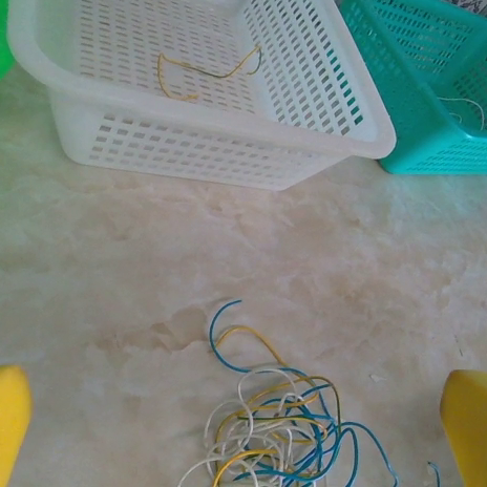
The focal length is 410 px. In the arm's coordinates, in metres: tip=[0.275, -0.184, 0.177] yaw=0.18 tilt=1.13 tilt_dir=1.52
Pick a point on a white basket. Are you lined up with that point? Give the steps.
White basket: pixel (268, 129)
Going straight down, the gripper lands at: (93, 467)
Gap right in the image ≈ 0.047 m
Gap up in the image ≈ 0.171 m
Image right, in the arm's axes = (cos(yaw), sin(yaw)) = (cos(0.18), sin(0.18)) = (0.984, 0.179)
Image up, in the arm's axes = (-sin(yaw), cos(yaw)) = (-0.179, 0.984)
Move = gap right * image right + gap up * image up = 0.047 * (0.984, 0.179) + 0.171 * (-0.179, 0.984) = (0.016, 0.177) m
New position = tip + move = (0.275, -0.184) + (0.016, 0.177) = (0.291, -0.007) m
Length of the move = sqrt(0.016^2 + 0.177^2) = 0.178 m
Lined up (within 0.02 m)? 0.178 >= 0.02, so no
